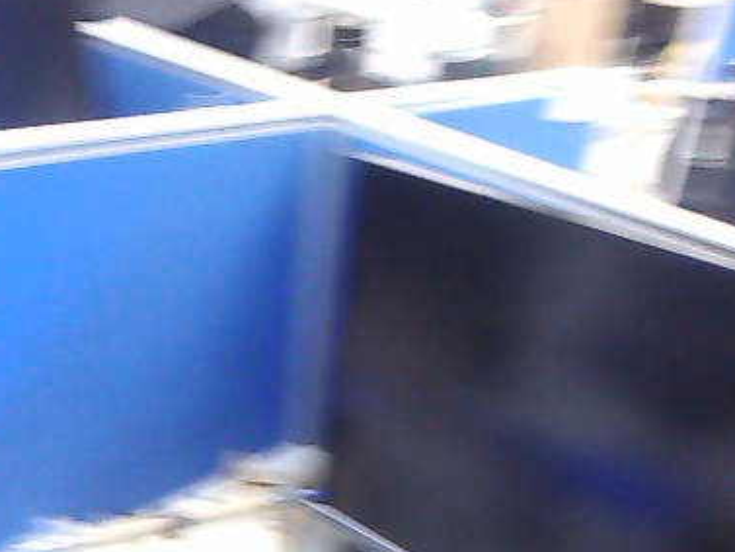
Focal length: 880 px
Estimate the distance between the camera and the surface at column 293, row 486.

871 mm

Seen from the camera, which is farther off, the surface at column 195, row 535 or the surface at column 447, row 408?

The surface at column 195, row 535

Depth estimate for the surface at column 178, row 221, please.

941 mm

Need depth of the surface at column 28, row 352 from the camera.

865 mm

Please identify which of the surface at column 693, row 133 and the surface at column 648, row 289 is nearest the camera.

The surface at column 648, row 289

What is the true 3D distance from the surface at column 178, row 221 to the surface at column 447, row 408?

387 mm

